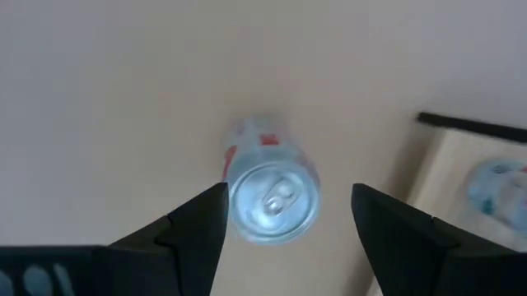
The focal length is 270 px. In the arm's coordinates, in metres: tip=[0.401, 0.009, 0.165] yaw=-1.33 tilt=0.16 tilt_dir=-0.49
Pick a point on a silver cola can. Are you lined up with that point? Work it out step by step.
Silver cola can: pixel (269, 172)
Spot straight below the gripper: (277, 164)
Offset right in the picture ≈ -0.004 m
Offset up in the picture ≈ -0.004 m
Picture right, in the arm's axes = (cos(yaw), sin(yaw)) = (cos(-1.33), sin(-1.33)) = (0.238, -0.971)
Picture up, in the arm's axes = (-sin(yaw), cos(yaw)) = (0.971, 0.238)
Move = offset right × picture right + offset up × picture up = -0.004 × (0.238, -0.971) + (-0.004) × (0.971, 0.238) = (-0.005, 0.003) m
New position = tip + move = (0.401, 0.009) + (-0.005, 0.003) = (0.396, 0.012) m
Length of the move = √((-0.005)² + 0.003²) = 0.006 m
Lined up (within 0.02 m)? 0.006 < 0.02, so yes
